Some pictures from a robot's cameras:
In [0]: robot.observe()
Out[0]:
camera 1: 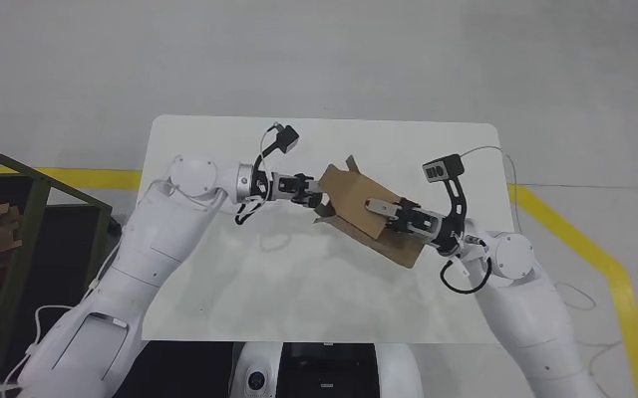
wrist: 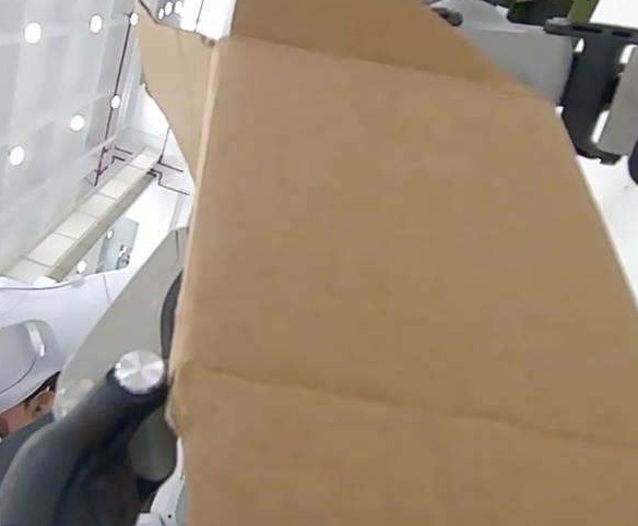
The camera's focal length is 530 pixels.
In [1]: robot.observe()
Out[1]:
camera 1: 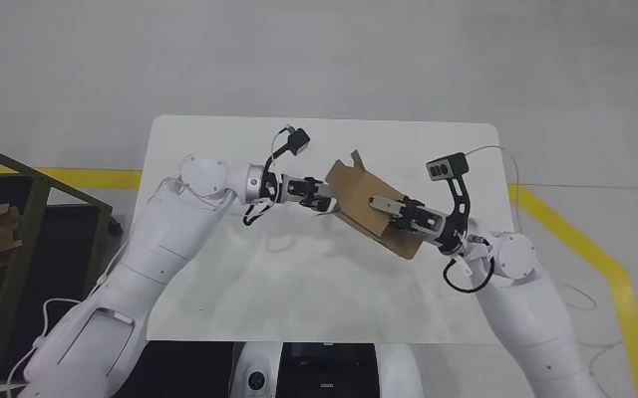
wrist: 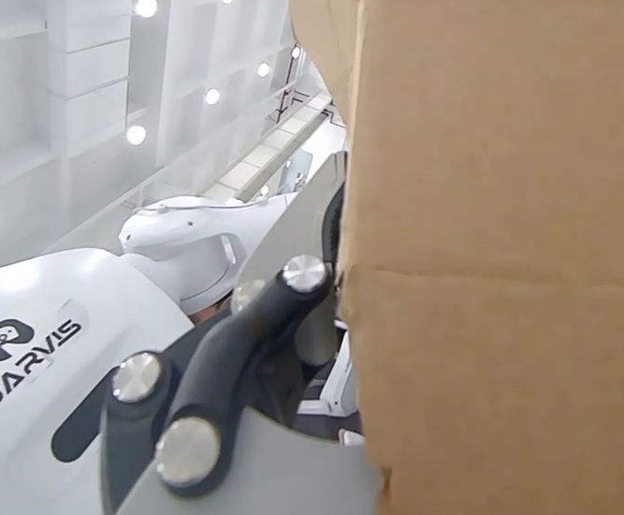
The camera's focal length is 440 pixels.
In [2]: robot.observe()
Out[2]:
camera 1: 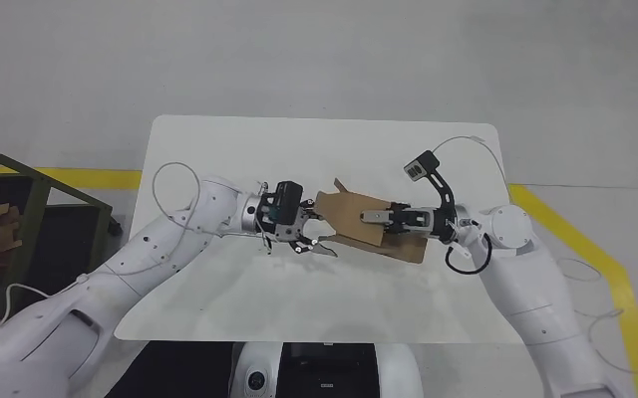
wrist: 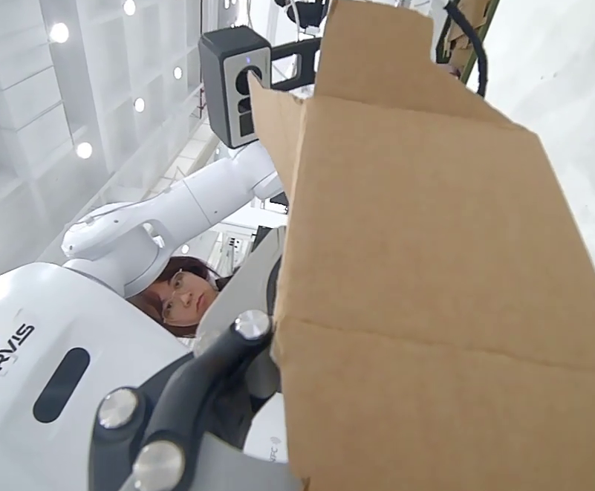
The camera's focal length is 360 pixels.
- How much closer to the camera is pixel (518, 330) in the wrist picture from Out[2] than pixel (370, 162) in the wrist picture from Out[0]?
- 1.2in
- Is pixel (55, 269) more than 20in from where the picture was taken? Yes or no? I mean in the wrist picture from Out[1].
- no
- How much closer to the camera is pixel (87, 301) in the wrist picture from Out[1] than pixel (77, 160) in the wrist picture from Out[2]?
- 187.5in
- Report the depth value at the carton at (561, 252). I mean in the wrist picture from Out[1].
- roughly 2.7in
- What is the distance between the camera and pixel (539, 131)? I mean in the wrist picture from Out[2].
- roughly 14.4in
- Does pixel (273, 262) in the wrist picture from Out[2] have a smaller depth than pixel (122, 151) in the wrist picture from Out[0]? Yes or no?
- yes
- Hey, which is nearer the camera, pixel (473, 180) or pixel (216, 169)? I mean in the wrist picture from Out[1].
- pixel (473, 180)
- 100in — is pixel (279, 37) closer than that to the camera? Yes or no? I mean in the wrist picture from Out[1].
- no
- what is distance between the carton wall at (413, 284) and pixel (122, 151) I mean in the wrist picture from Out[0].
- roughly 299.1in
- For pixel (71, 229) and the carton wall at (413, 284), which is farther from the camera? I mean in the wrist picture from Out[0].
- pixel (71, 229)
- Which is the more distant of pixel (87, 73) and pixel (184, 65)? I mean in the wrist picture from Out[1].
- pixel (184, 65)
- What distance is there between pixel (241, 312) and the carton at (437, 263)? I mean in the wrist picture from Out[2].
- roughly 2.0in
